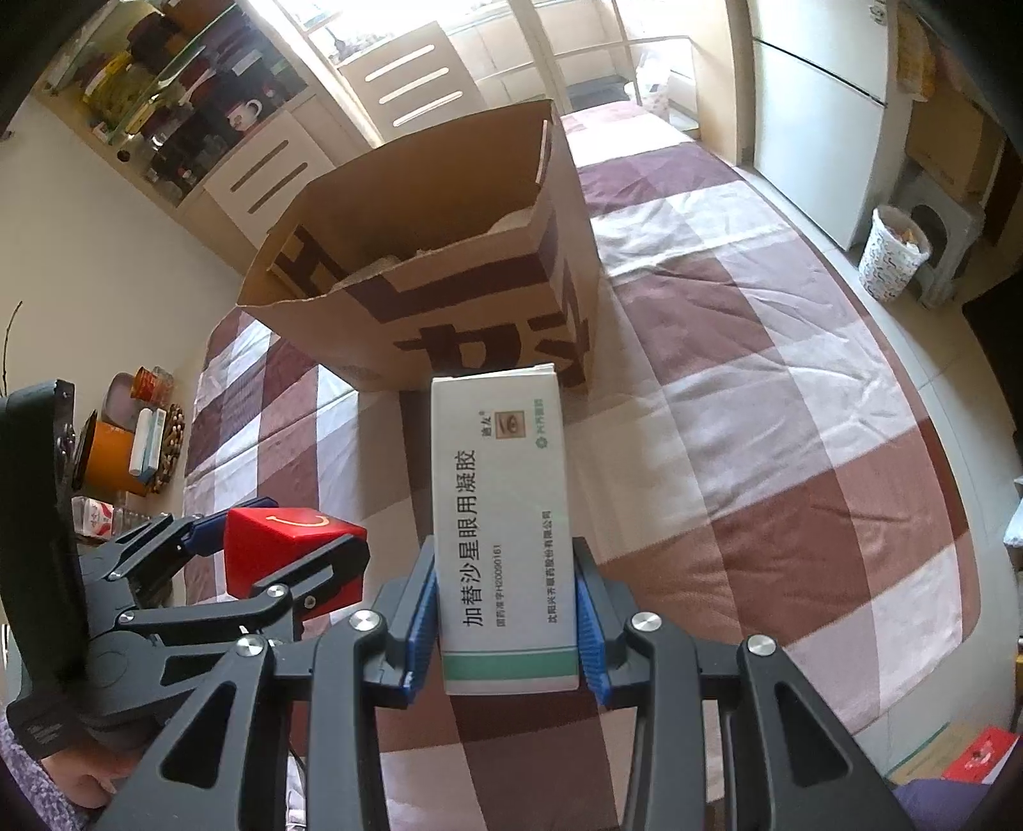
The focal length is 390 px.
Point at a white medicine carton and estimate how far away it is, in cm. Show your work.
Position in the image: (506, 569)
Edges: (434, 534), (569, 526)
Size in pixels = √((569 - 434)² + (534 - 526)²) = 135 px
Real size ≈ 3.6 cm
Depth = focal length × real size / size in pixels = 390 × 3.6 / 135 = 10.4 cm
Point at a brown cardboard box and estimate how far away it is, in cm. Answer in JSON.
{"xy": [474, 295], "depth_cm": 18.6}
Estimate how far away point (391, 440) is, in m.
0.341
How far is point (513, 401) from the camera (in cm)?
10.9
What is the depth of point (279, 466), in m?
0.387
